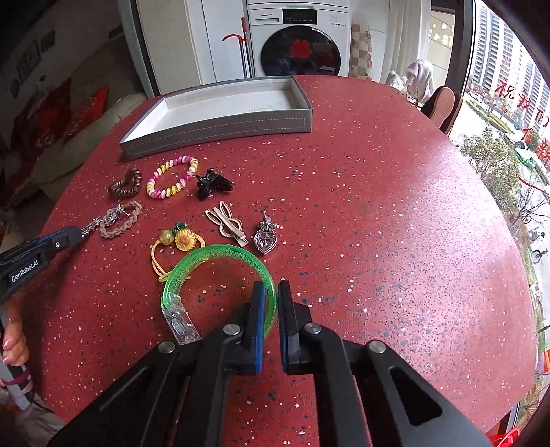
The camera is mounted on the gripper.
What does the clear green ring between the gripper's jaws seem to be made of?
It seems to be made of transparent plastic.
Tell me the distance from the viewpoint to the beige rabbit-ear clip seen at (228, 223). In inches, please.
about 7.2 in
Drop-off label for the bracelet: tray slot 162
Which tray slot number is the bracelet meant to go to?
The bracelet is meant to go to tray slot 162.
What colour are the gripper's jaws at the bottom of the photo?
The gripper's jaws are black.
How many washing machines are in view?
There is one washing machine in view.
